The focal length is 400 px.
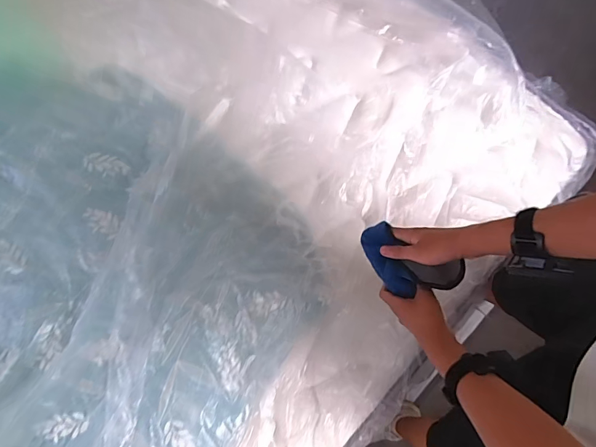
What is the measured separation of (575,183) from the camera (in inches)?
35.58

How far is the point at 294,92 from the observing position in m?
0.778

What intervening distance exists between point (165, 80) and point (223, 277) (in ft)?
1.116

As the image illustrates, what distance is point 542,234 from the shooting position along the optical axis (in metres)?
0.476

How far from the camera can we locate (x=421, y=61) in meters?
0.980

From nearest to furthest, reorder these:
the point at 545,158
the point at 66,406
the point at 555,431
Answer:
the point at 555,431 < the point at 66,406 < the point at 545,158

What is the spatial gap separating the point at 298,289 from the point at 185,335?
20.4 cm

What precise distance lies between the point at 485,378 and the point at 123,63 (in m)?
0.697

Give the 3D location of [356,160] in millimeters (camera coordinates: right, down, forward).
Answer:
(129, -140, 885)

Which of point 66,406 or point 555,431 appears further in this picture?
point 66,406

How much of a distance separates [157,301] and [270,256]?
198 millimetres

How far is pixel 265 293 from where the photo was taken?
0.689 m

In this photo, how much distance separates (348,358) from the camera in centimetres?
80.9

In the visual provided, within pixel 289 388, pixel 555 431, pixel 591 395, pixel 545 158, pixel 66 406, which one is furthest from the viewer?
pixel 545 158

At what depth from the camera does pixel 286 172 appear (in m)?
0.770

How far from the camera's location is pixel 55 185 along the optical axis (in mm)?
681

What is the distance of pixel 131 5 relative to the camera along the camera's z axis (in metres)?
0.610

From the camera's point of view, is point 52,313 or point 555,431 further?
point 52,313

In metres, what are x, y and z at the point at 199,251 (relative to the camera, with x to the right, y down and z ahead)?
(-0.160, 0.046, 0.649)

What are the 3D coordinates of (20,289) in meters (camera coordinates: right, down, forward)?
(-0.459, 0.110, 0.660)

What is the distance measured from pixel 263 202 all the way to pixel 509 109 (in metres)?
0.605

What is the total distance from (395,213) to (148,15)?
590mm
